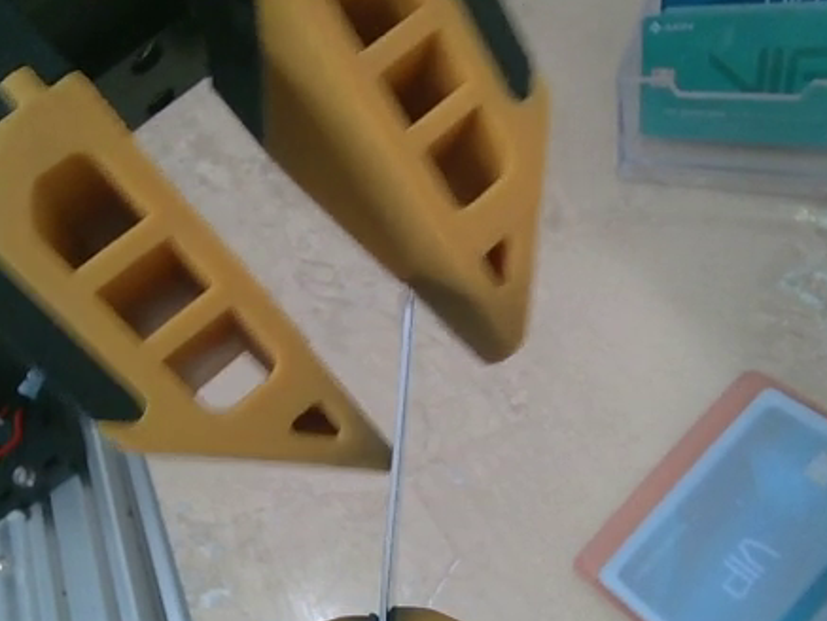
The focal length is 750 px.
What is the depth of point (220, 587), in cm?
35.4
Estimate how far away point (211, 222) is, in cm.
48.7
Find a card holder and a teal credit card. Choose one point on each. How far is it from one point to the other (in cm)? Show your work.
Card holder: at (765, 584), depth ≈ 25.0 cm
Teal credit card: at (765, 72), depth ≈ 31.0 cm
Difference in the image plane ≈ 20.0 cm
Depth difference = 31.0 − 25.0 = 6.0 cm
Straight-line distance = √(difference in the image plane² + depth difference²) = √(20.0² + 6.0²) = 20.9 cm
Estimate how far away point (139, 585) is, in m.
0.375
